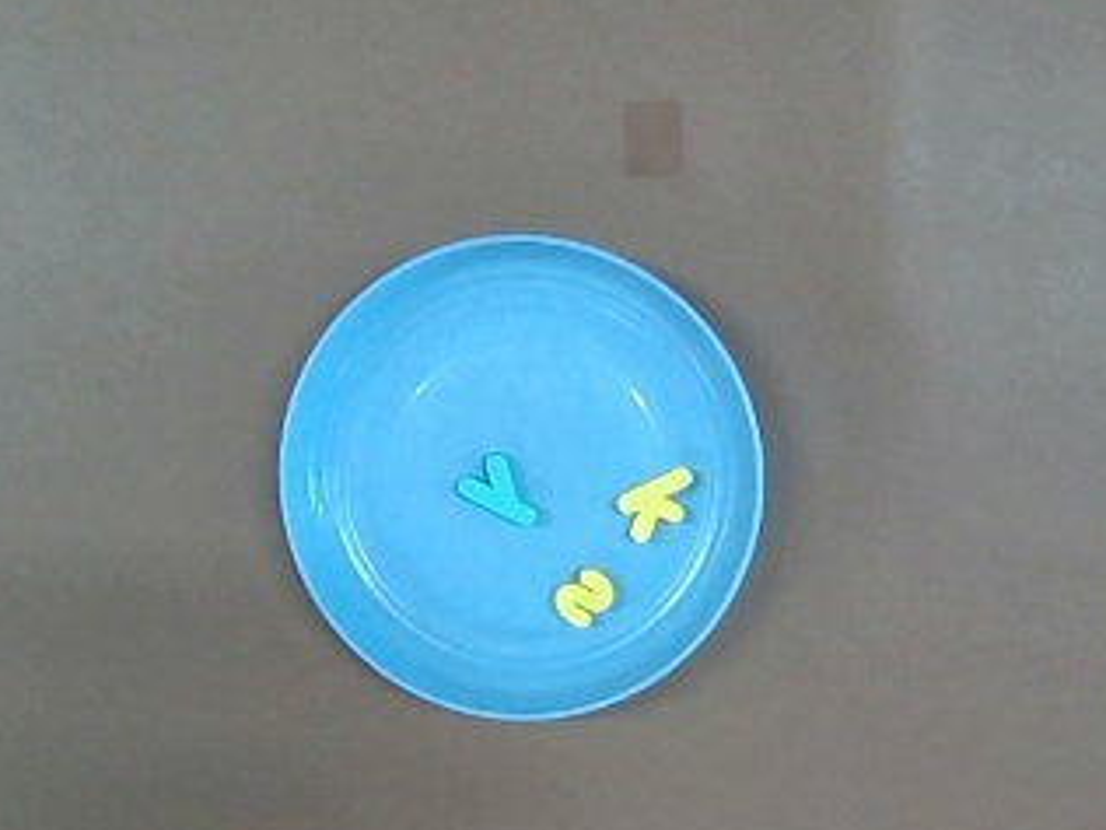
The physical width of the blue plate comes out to 19.8 cm.
